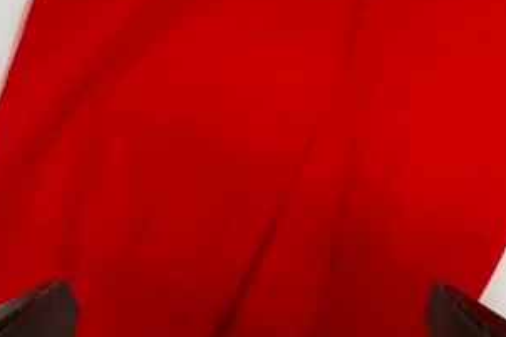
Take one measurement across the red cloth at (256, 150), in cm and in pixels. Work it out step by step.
Physical size ≈ 20.9 cm
Edge pixels: (26, 27), (489, 275)
Size in the image = √((489 - 26)² + (275 - 27)²) = 525 px
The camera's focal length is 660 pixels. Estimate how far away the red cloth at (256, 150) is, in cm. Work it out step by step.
Depth = focal length · physical size / size in the image = 660 · 20.9 / 525 = 26.3 cm
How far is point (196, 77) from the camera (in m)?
0.257
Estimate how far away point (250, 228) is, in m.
0.265
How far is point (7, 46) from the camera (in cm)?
26.7
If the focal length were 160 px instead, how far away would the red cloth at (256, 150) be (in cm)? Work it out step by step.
Depth = focal length · physical size / size in the image = 160 · 20.9 / 525 = 6.4 cm
